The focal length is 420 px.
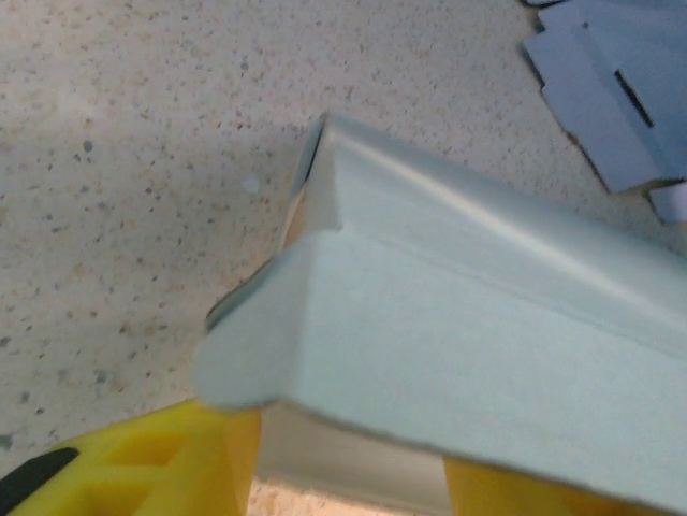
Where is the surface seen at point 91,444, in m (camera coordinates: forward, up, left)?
(0.065, -0.030, 0.040)

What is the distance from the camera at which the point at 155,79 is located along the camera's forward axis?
186 millimetres

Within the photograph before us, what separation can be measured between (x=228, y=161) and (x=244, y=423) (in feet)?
0.41

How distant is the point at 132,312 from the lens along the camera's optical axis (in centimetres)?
14.1

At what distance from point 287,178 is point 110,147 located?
0.235ft

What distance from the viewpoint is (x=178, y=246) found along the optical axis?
6.15 inches

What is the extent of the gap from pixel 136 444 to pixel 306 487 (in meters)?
0.08

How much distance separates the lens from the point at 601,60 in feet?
0.96

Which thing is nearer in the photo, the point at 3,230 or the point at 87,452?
the point at 87,452

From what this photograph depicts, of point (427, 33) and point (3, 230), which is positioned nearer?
point (3, 230)

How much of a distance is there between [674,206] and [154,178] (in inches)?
12.15

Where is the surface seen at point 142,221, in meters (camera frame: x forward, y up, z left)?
(0.156, 0.013, 0.075)

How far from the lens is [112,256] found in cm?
14.7

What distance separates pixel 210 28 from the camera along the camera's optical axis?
21.1 centimetres

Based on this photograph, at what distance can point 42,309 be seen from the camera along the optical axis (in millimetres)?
133

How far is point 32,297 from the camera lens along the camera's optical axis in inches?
5.24

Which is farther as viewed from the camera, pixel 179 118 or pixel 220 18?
pixel 220 18
